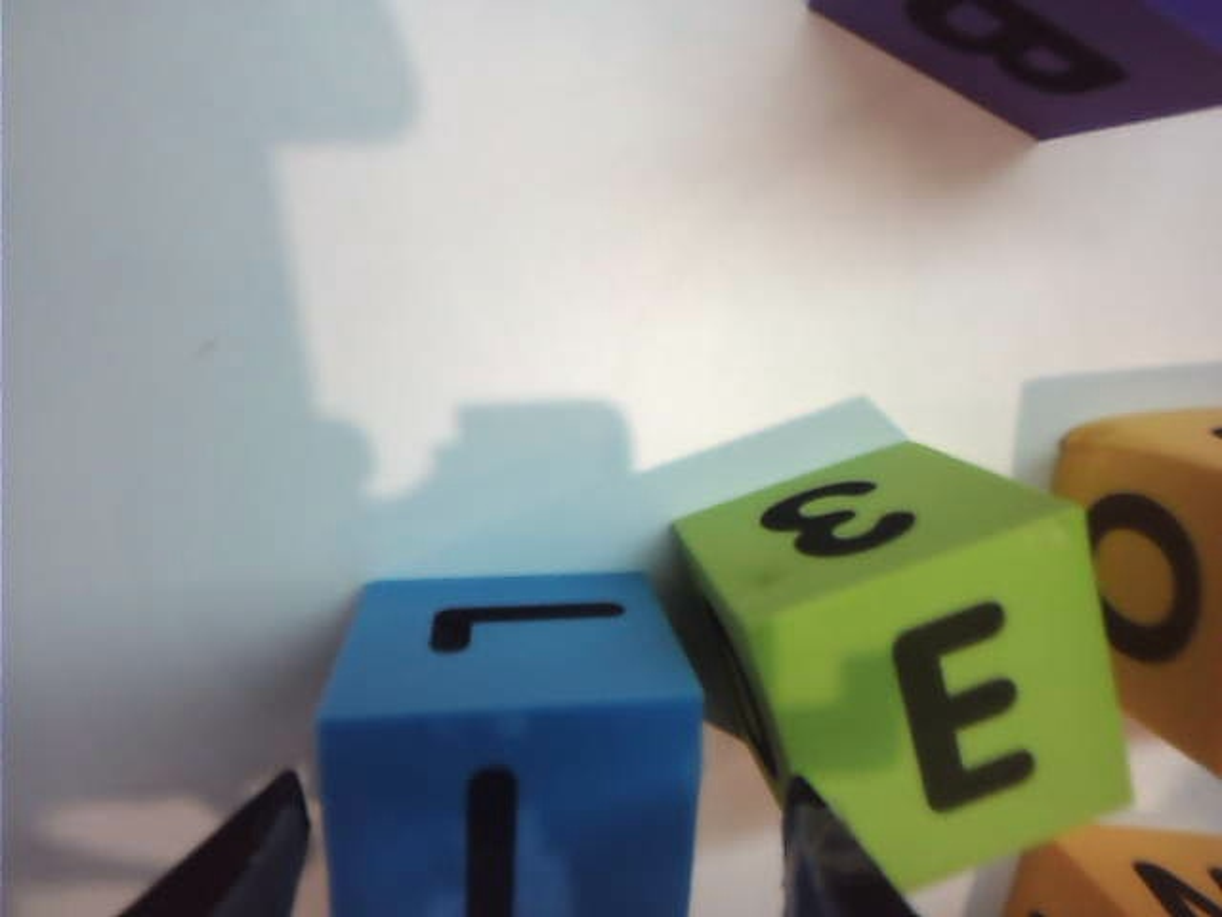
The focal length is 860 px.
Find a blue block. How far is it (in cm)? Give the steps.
Location: (510, 721)
Edges: (319, 745), (699, 745)
Size in pixels = 699 - 319 = 380 px
Real size ≈ 4.9 cm
Distance from the camera = focal length * real size / size in pixels = 860 * 4.9 / 380 = 11.1 cm
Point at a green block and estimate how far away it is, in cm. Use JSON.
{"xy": [902, 593], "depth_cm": 11.7}
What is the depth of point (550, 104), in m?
0.14
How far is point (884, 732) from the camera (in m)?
0.12
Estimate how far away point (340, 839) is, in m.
0.11
